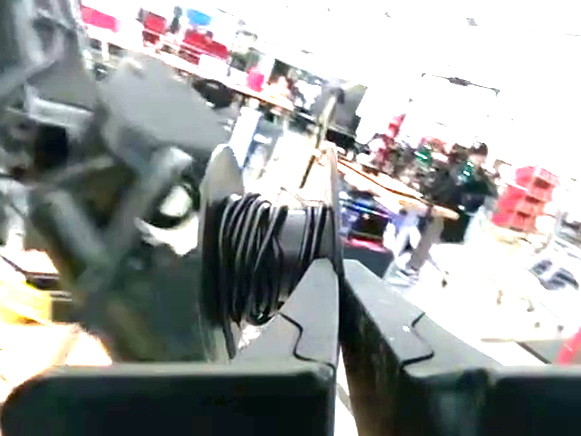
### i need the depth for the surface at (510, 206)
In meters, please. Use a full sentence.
The surface at (510, 206) lies at roughly 5.06 m from the camera.

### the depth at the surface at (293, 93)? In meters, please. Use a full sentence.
The photo places the surface at (293, 93) at a depth of 5.07 m.

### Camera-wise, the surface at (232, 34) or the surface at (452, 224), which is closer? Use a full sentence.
Looking at the surface at (232, 34) and the surface at (452, 224), the camera sits closer to the surface at (452, 224).

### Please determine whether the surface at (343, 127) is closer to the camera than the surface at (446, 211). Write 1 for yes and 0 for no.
0

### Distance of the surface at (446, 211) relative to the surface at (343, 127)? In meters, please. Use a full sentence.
The actual distance between the surface at (343, 127) and the surface at (446, 211) is close to 1.23 m.

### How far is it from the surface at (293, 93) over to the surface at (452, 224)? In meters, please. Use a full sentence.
The surface at (293, 93) and the surface at (452, 224) are 2.53 m apart.

